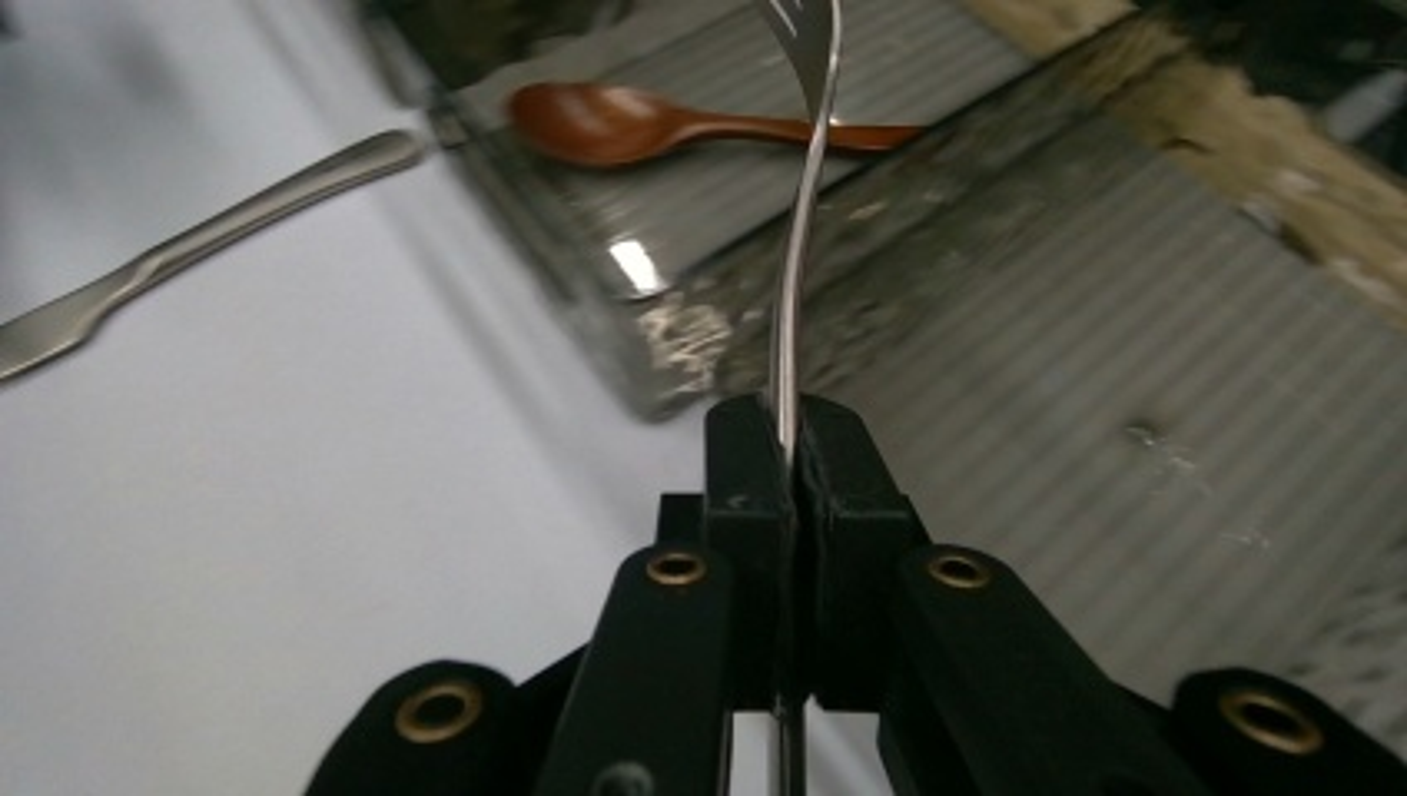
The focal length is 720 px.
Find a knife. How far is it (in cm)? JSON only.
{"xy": [54, 326], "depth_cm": 25.3}
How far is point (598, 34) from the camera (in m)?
0.320
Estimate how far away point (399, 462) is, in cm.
23.3
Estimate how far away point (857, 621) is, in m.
0.075
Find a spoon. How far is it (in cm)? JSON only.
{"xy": [598, 124], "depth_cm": 27.4}
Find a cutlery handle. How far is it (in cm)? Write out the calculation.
Position in the image: (389, 154)
Edge pixels: (140, 268), (413, 140)
Size in pixels = sqrt((413 - 140)^2 + (268 - 140)^2) = 302 px
Real size ≈ 10.9 cm
Depth = focal length * real size / size in pixels = 720 * 10.9 / 302 = 26.0 cm
